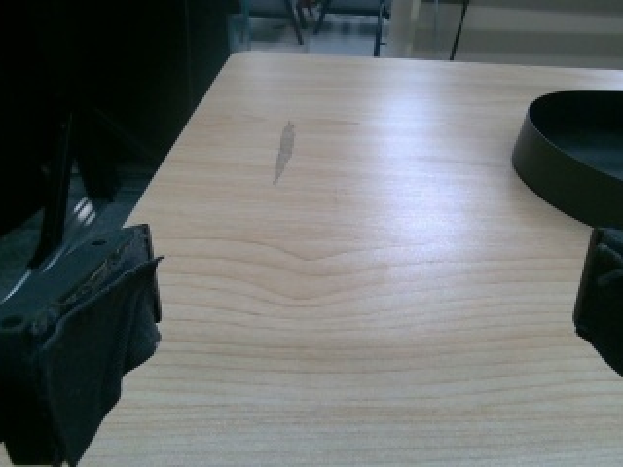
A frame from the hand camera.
Could you estimate how far pixel <257, 141> is from the camera? Tell me briefly.
Answer:
From the viewpoint of this photo, pixel <257, 141> is 283 mm away.
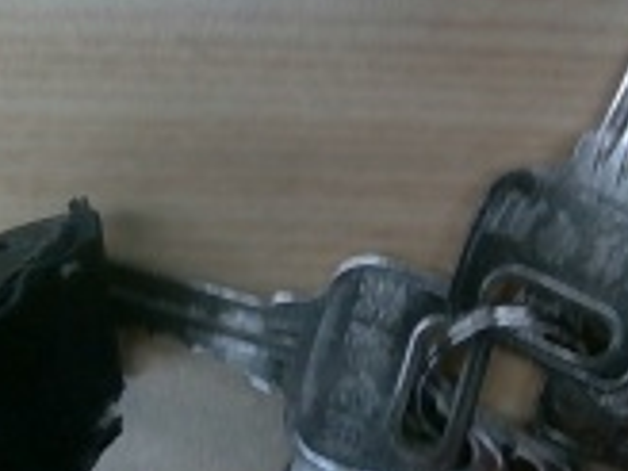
Could you estimate how far pixel <147, 139> is from the camera? Tell me briefly.
Answer:
From the viewpoint of this photo, pixel <147, 139> is 97 mm away.
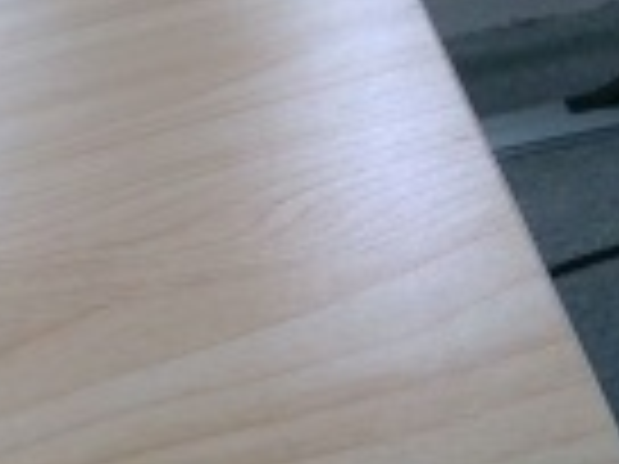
Could you estimate how far pixel <534, 65> is from the camera? Tell me briefly.
Answer:
From the viewpoint of this photo, pixel <534, 65> is 1432 mm away.
